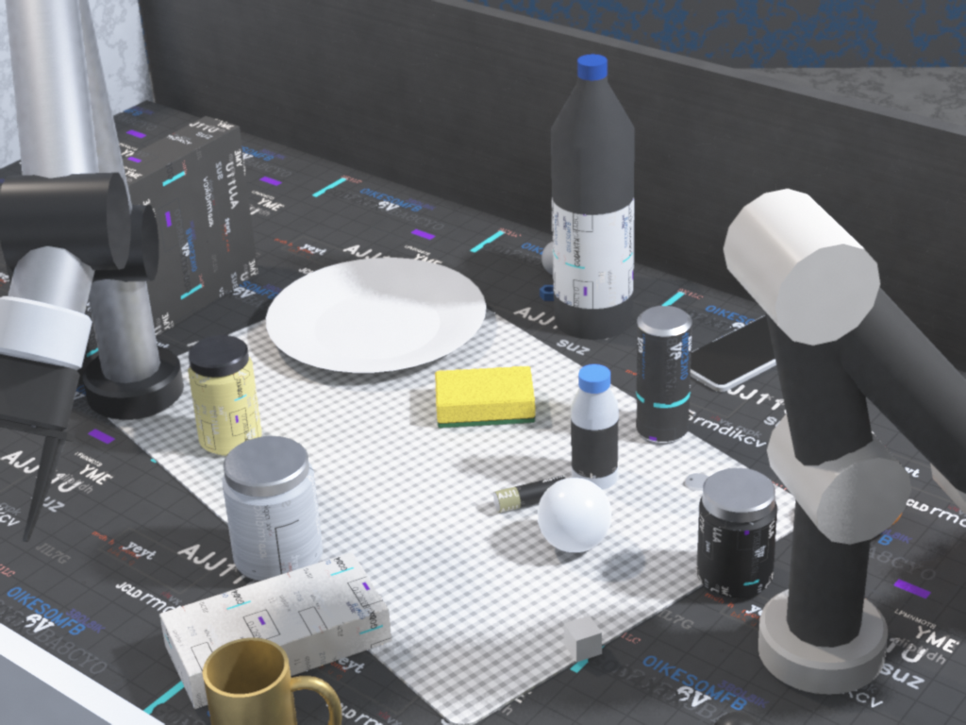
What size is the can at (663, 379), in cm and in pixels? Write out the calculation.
True span ≈ 14.0 cm
Edges: (663, 443), (664, 306)
Span in the image = √((664 - 663)² + (443 - 306)²) = 137 px
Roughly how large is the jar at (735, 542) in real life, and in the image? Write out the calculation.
True span ≈ 11.3 cm
Edges: (732, 597), (741, 469)
Span in the image = √((741 - 732)² + (597 - 469)²) = 128 px
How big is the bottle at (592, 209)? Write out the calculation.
True span ≈ 31.7 cm
Edges: (592, 55), (592, 339)
Span in the image = 339 - 55 = 284 px
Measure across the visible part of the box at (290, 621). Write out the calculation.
True span ≈ 18.2 cm
Edges: (174, 662), (377, 592)
Span in the image = √((377 - 174)² + (662 - 592)²) = 215 px
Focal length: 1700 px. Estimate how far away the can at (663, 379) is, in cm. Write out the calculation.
Depth = focal length · true span / span in the image = 1700 · 14.0 / 137 = 173.7 cm
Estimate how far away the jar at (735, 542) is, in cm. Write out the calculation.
Depth = focal length · true span / span in the image = 1700 · 11.3 / 128 = 150.1 cm
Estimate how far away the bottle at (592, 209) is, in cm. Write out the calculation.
Depth = focal length · true span / span in the image = 1700 · 31.7 / 284 = 189.8 cm
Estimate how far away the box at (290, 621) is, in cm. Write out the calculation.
Depth = focal length · true span / span in the image = 1700 · 18.2 / 215 = 143.9 cm
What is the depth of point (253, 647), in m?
1.330
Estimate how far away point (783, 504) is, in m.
1.613
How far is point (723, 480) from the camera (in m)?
1.483
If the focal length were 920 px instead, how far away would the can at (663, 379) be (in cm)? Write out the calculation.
Depth = focal length · true span / span in the image = 920 · 14.0 / 137 = 94.0 cm
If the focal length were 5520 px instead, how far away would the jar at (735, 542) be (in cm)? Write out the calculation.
Depth = focal length · true span / span in the image = 5520 · 11.3 / 128 = 487.3 cm
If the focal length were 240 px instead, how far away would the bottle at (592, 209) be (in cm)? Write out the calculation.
Depth = focal length · true span / span in the image = 240 · 31.7 / 284 = 26.8 cm
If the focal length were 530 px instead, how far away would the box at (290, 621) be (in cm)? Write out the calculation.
Depth = focal length · true span / span in the image = 530 · 18.2 / 215 = 44.9 cm
